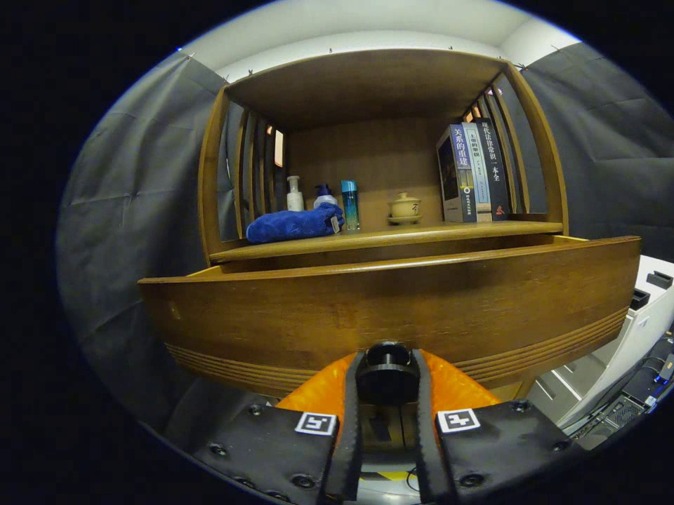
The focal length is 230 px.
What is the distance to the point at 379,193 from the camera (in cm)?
60.9

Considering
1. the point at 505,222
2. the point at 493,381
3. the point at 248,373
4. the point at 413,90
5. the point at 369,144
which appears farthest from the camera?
the point at 369,144

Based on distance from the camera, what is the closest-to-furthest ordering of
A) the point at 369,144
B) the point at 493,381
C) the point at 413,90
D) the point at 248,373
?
the point at 493,381, the point at 248,373, the point at 413,90, the point at 369,144

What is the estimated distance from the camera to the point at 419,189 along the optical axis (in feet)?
1.899

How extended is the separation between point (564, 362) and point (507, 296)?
0.121 meters

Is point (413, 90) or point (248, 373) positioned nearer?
point (248, 373)

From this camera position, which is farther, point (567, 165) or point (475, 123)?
point (567, 165)

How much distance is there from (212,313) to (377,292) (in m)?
0.136

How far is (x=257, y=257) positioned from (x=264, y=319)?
0.178 m

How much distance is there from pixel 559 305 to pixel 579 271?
35 millimetres

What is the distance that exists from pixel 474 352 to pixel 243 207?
0.472 m

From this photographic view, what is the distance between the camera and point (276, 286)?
14.6 centimetres

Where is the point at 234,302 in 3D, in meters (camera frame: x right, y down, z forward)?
(-0.078, 0.041, 0.157)

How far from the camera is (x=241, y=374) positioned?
170 millimetres

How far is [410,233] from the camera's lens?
0.847 feet

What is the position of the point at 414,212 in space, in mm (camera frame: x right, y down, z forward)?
(178, -111, 510)

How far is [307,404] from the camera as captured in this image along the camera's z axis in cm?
8.1

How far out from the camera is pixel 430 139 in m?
0.547

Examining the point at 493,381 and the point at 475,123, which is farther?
the point at 475,123

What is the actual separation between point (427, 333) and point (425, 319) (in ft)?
0.041

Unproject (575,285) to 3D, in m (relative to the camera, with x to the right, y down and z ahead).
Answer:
(0.178, 0.027, 0.102)

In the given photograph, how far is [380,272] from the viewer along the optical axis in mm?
131

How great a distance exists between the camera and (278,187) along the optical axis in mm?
615
